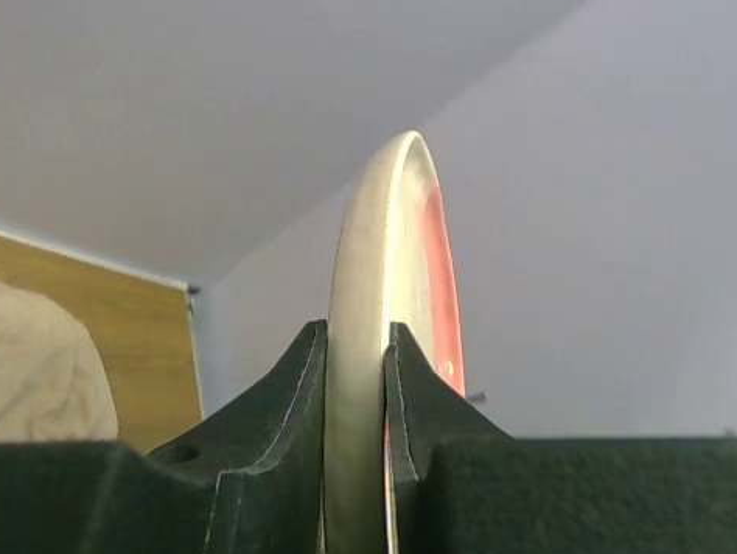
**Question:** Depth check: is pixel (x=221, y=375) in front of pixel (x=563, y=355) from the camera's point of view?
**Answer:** Nope

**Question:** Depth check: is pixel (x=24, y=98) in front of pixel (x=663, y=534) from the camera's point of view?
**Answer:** Nope

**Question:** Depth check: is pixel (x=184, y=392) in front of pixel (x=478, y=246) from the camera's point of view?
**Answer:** Nope

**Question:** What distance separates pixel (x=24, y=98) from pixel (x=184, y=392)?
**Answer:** 40.9 cm

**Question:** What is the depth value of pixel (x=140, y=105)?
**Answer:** 63.6 cm

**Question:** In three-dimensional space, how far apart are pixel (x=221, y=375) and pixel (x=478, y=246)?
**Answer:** 41.8 cm

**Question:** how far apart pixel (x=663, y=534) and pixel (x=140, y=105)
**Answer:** 68.4 cm

